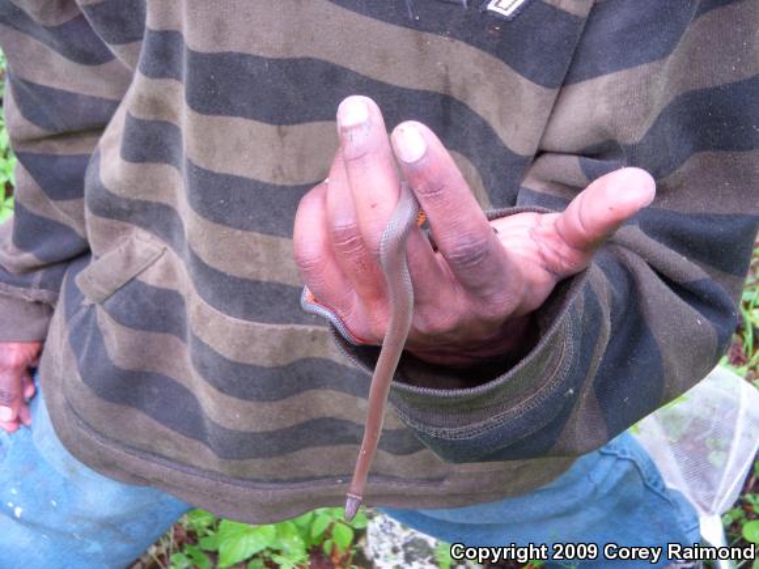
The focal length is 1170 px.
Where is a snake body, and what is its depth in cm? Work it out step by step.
Location: (390, 340)
Edges: (351, 518), (403, 183)
Size in the image = √((403 - 351)² + (518 - 183)²) = 339 px
True size ≈ 12.8 cm
Depth = focal length × true size / size in the image = 1170 × 12.8 / 339 = 44.2 cm
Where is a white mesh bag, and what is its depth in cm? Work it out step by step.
Location: (706, 444)
Edges: (716, 368), (721, 564)
Size in the image = √((721 - 716)² + (564 - 368)²) = 196 px
True size ≈ 15.2 cm
Depth = focal length × true size / size in the image = 1170 × 15.2 / 196 = 90.7 cm
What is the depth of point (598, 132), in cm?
54.6
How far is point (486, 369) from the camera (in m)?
0.511
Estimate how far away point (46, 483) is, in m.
0.748
